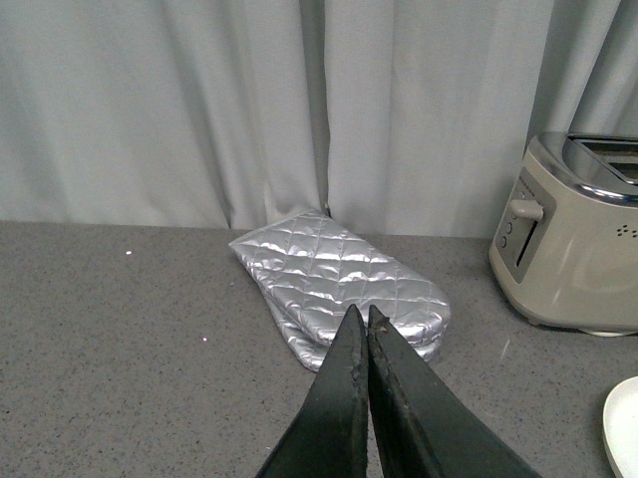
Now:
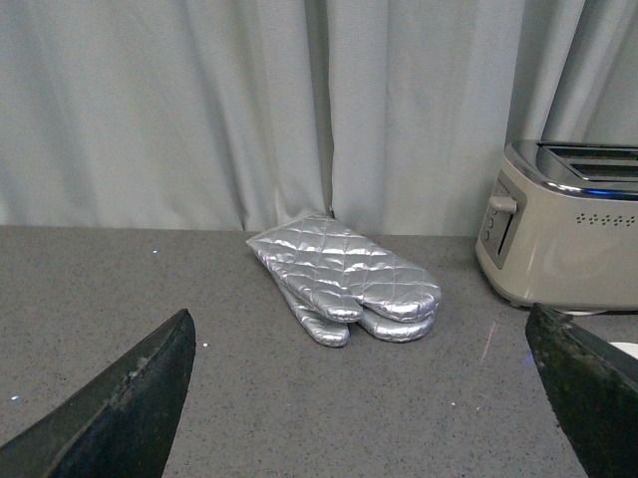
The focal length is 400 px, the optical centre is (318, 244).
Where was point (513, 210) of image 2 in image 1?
[539, 217]
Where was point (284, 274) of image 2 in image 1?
[270, 285]
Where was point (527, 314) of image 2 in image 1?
[548, 334]
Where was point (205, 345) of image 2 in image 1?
[176, 369]
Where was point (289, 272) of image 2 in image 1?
[276, 282]
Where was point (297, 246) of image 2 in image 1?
[287, 250]
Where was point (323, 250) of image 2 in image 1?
[316, 255]
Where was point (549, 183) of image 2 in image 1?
[584, 187]
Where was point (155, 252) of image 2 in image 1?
[128, 253]
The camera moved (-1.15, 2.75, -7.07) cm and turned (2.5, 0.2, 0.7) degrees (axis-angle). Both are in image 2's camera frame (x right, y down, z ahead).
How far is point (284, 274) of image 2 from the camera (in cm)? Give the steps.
In image 1: (270, 285)
Lens distortion: small
Without the rotation = (270, 285) rotated by (-2.5, -0.2, -0.7) degrees = (269, 303)
Parallax in y = 303 − 274 = 29 px
Pixels from centre = 303 − 244 = 59 px
Depth = (focal length × move down − pixels from centre × move ahead) ÷ parallax = (400 × 2.75 − 59 × (-7.07)) ÷ 29 = (1100 − (-417.13)) ÷ 29 = 1517.13 ÷ 29 = 52.3 cm
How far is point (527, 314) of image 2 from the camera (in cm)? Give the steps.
In image 1: (548, 334)
Lens distortion: small
Without the rotation = (548, 334) rotated by (-2.5, -0.2, -0.7) degrees = (550, 349)
Parallax in y = 349 − 314 = 35 px
Pixels from centre = 349 − 244 = 105 px
Depth = (focal length × move down − pixels from centre × move ahead) ÷ parallax = (400 × 2.75 − 105 × (-7.07)) ÷ 35 = (1100 − (-742.35)) ÷ 35 = 1842.35 ÷ 35 = 52.6 cm
